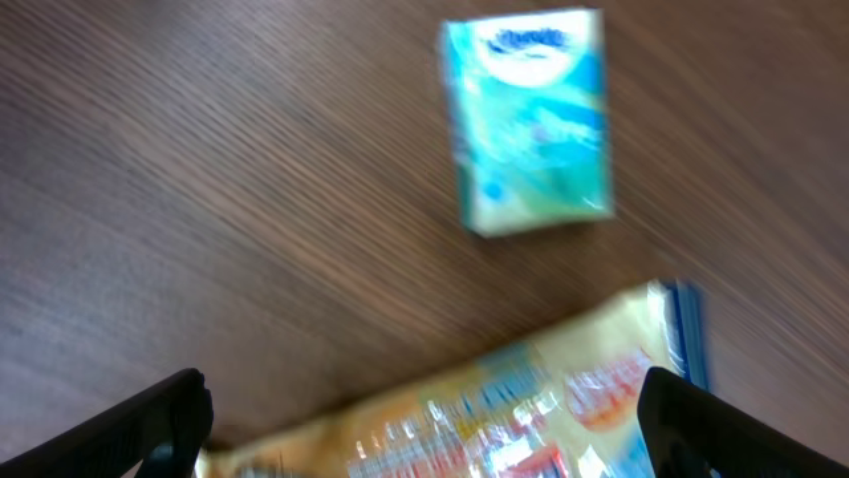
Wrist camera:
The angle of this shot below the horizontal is 76 deg.
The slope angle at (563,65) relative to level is 7 deg.
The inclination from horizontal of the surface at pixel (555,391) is 7 deg.
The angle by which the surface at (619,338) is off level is 27 deg.
